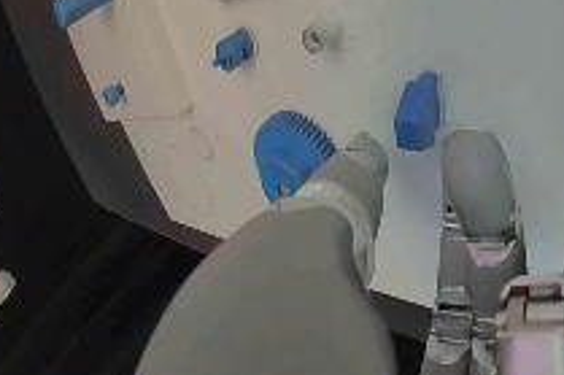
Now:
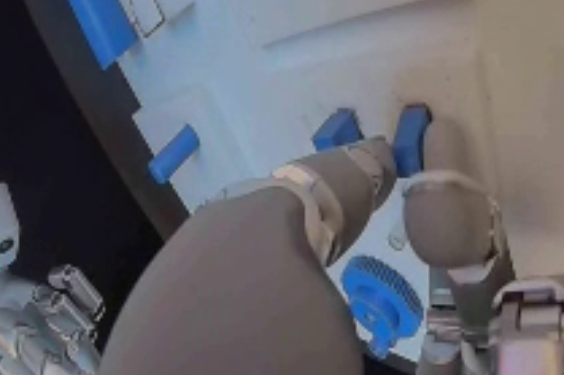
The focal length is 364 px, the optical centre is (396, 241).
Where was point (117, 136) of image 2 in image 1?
[44, 47]
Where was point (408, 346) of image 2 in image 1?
hidden
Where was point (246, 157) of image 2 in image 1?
[159, 4]
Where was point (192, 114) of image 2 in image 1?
out of view
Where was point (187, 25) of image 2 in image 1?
out of view
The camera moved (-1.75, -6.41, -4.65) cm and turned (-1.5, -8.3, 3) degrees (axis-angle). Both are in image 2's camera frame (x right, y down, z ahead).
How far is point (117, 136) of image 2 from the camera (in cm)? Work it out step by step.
Same point in image 1: (44, 47)
Lens distortion: too large to triangulate
Estimated depth ≈ 39.8 cm
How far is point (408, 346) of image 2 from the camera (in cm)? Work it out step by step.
Same point in image 1: hidden, so can't triangulate
Estimated depth ≈ 29.0 cm
